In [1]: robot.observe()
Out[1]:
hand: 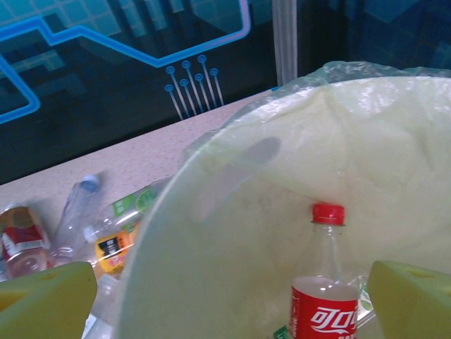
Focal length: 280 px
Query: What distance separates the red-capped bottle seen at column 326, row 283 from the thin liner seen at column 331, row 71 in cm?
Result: Roughly 17.5 cm
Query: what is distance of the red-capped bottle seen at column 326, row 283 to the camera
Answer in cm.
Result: Roughly 24.1 cm
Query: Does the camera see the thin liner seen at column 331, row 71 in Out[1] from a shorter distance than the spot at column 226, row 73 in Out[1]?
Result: Yes
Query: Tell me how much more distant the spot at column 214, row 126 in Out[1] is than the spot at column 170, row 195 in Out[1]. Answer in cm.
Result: Roughly 48.1 cm
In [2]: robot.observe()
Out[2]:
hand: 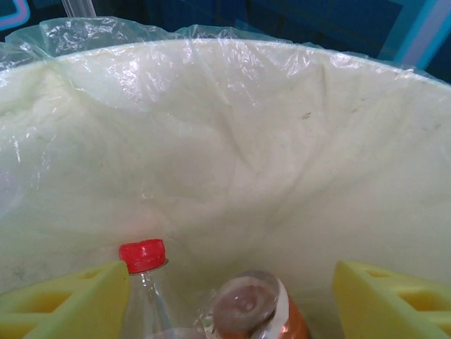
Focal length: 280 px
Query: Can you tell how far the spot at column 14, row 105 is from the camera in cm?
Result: Roughly 9.2 cm
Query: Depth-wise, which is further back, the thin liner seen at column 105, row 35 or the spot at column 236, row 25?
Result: The spot at column 236, row 25
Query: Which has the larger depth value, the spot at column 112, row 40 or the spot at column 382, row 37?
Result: The spot at column 382, row 37
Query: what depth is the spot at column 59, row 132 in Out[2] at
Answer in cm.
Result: Roughly 10.3 cm
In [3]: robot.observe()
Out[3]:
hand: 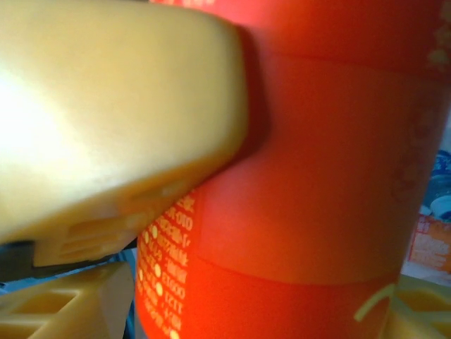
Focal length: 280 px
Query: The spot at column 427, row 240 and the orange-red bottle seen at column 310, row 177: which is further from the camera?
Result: The spot at column 427, row 240
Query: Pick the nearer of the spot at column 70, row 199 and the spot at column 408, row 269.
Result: The spot at column 70, row 199
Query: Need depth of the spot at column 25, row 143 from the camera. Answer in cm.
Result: Roughly 3.5 cm
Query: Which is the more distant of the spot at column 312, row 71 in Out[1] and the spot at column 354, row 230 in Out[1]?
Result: The spot at column 312, row 71 in Out[1]
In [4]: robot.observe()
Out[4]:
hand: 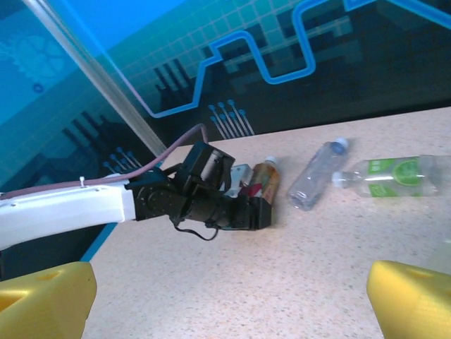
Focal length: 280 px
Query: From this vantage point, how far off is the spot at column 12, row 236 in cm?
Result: Roughly 32.8 cm
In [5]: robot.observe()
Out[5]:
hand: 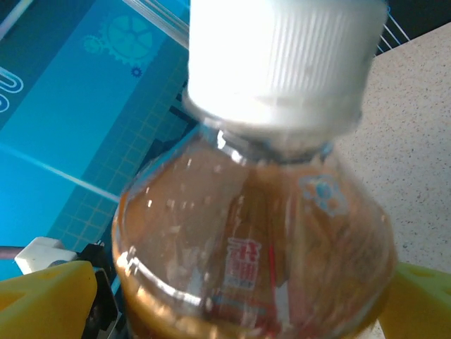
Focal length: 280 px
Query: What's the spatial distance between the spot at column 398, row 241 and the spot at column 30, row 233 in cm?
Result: Roughly 72.3 cm
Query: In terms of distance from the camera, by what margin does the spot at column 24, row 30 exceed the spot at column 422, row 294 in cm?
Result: Roughly 57.6 cm
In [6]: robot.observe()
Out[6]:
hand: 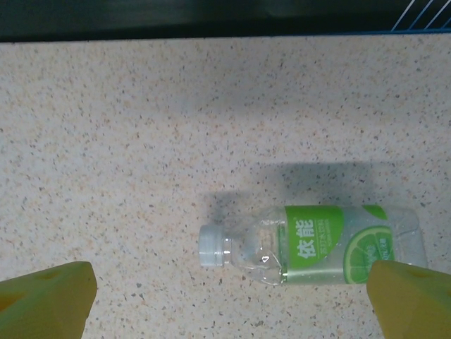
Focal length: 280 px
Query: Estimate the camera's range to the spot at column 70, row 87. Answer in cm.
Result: Roughly 29.1 cm
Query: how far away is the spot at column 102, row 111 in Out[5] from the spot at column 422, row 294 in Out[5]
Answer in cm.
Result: Roughly 76.3 cm
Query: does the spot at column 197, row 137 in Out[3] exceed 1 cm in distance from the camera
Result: Yes
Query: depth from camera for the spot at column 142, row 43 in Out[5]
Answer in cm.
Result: Roughly 76.5 cm
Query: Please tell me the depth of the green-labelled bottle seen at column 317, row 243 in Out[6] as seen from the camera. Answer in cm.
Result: Roughly 19.0 cm
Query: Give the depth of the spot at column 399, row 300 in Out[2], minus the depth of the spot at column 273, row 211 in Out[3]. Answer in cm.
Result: 2.2 cm
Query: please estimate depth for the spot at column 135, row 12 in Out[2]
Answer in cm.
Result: Roughly 38.0 cm
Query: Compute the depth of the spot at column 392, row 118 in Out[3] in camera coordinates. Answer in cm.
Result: Roughly 3.9 cm
